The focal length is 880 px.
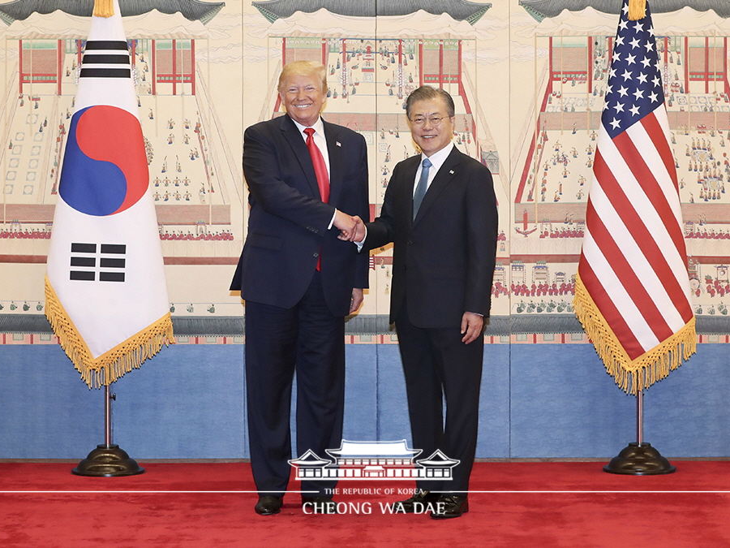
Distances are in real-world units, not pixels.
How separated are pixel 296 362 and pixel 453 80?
183 cm

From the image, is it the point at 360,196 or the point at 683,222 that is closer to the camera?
the point at 360,196

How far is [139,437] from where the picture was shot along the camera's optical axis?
15.3 ft

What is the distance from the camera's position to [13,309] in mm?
4675

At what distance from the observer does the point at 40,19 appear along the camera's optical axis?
4.67 m

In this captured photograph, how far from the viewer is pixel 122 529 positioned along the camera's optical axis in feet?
10.9

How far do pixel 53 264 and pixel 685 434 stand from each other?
3.35 meters

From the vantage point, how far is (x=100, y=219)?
425cm

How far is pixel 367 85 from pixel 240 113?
0.68m

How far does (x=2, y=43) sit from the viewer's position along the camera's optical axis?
4664mm

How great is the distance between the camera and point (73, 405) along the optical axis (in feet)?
15.3

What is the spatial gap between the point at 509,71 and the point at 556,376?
1624 mm

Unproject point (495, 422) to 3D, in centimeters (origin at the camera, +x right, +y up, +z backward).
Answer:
(69, -79, -466)

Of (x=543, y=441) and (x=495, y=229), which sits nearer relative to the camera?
(x=495, y=229)

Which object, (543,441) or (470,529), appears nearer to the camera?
(470,529)

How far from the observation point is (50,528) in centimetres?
335

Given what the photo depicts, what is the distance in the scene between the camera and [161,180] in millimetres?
4673

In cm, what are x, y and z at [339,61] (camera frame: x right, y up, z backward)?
(-13, 112, -463)

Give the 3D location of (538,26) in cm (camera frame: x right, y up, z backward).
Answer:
(91, 130, -462)

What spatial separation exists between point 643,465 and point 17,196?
3488 millimetres

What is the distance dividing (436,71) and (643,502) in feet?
7.76
